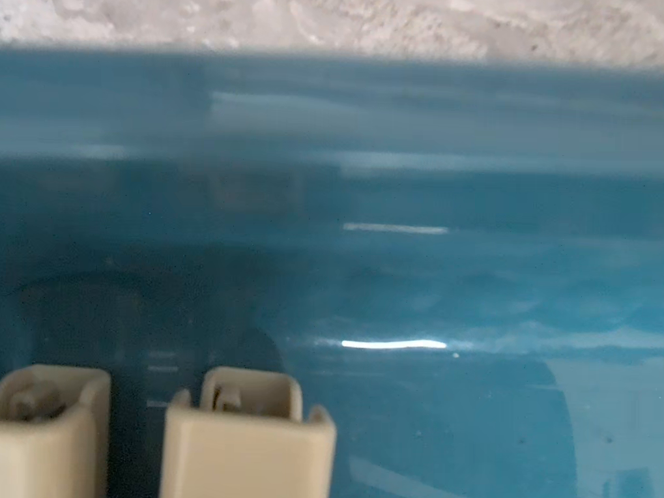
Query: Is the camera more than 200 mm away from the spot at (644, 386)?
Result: No
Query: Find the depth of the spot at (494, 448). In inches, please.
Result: 4.5 in
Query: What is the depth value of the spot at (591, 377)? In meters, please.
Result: 0.118 m
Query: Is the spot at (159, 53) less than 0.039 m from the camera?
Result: No
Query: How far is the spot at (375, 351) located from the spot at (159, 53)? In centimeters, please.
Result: 8.1 cm
